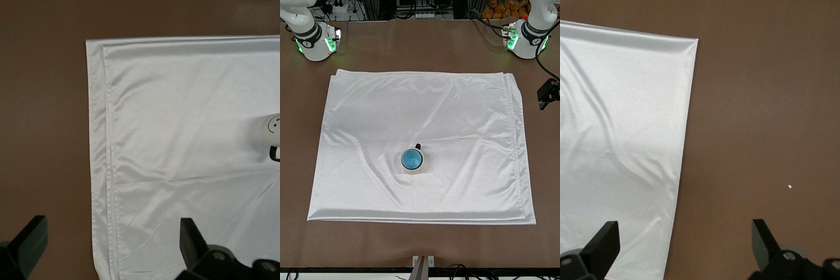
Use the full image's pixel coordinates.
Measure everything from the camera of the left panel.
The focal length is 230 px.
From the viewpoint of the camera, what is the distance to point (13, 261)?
0.10 meters

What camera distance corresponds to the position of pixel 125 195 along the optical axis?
0.59 metres

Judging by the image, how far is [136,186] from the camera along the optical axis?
0.59 metres

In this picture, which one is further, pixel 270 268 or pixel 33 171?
pixel 33 171

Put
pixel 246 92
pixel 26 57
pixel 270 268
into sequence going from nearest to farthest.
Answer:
pixel 270 268
pixel 26 57
pixel 246 92

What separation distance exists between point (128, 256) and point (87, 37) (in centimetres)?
58.2

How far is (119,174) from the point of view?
589 mm

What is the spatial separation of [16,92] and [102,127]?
0.782 feet

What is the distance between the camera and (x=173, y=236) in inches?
23.93

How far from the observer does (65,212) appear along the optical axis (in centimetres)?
58.8

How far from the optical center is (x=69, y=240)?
1.946 feet

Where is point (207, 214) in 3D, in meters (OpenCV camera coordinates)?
(0.180, 0.201, 0.610)

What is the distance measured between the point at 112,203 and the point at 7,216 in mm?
284

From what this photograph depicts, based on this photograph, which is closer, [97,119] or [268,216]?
[97,119]

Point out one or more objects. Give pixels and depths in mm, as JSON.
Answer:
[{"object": "mug", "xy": [279, 130], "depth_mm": 531}]

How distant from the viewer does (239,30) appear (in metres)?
0.59

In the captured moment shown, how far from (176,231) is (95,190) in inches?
9.61

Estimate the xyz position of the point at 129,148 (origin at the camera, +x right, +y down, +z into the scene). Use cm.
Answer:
(-2.7, 2.2, 58.7)
